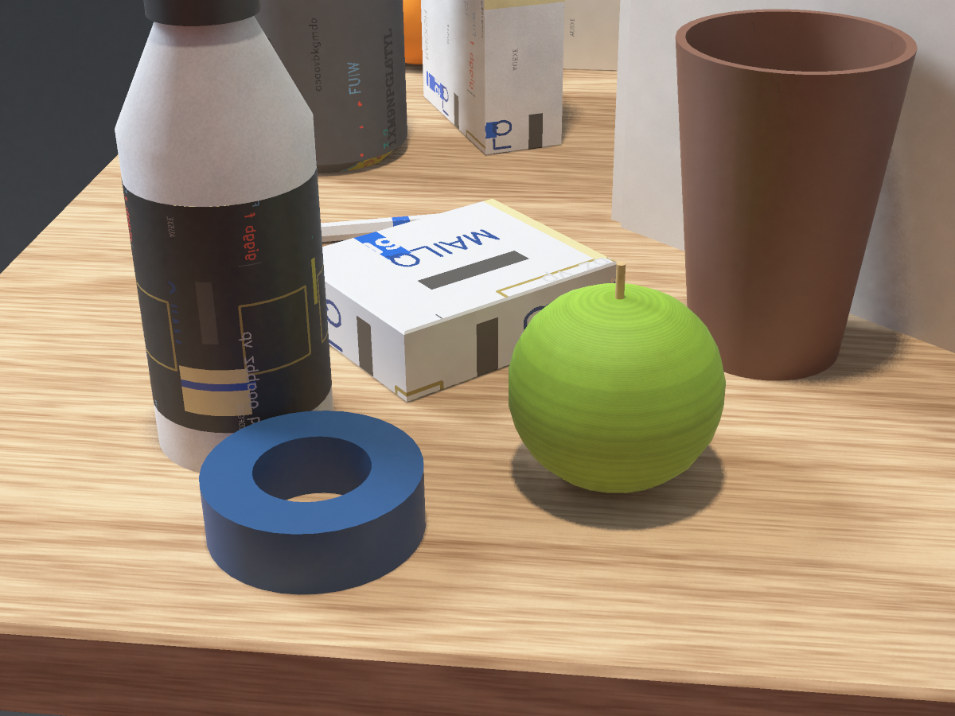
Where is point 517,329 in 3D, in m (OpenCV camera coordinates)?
(0.013, -0.009, 0.452)

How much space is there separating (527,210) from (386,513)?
0.819ft

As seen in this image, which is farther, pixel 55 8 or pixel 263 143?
pixel 55 8

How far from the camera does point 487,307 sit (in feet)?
1.443

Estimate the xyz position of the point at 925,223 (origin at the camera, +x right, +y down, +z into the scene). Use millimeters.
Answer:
(148, -45, 453)

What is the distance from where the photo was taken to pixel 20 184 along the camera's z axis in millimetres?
3000

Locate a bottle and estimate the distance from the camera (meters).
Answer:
[223, 227], 0.362 meters

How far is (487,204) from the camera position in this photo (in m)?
0.513

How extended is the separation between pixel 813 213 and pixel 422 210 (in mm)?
206

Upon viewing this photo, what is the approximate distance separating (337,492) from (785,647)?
133 millimetres

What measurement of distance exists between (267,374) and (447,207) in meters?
0.208

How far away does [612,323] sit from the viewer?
14.34 inches

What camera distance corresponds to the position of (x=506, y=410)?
1.415ft

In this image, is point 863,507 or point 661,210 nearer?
point 863,507

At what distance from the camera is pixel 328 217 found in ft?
1.868

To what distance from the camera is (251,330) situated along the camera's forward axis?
0.378 meters

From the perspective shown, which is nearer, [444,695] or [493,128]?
[444,695]

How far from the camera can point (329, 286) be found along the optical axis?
1.496ft
